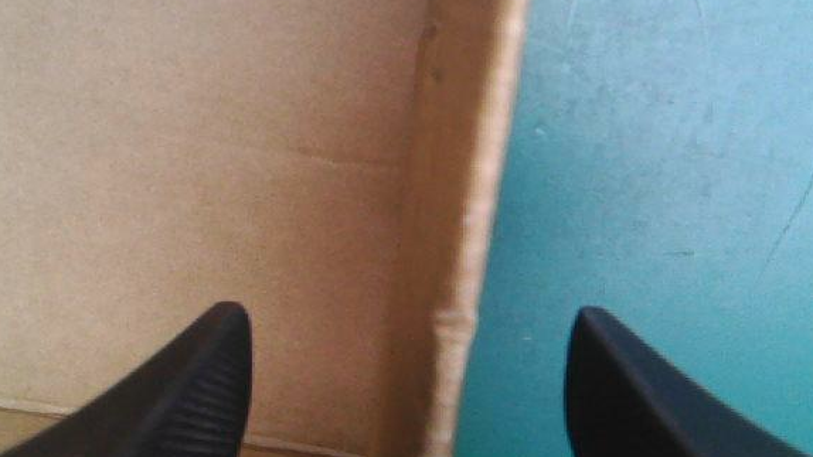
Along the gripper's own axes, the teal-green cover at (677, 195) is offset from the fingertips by 68 millimeters right, 6 millimeters up and 58 millimeters forward.
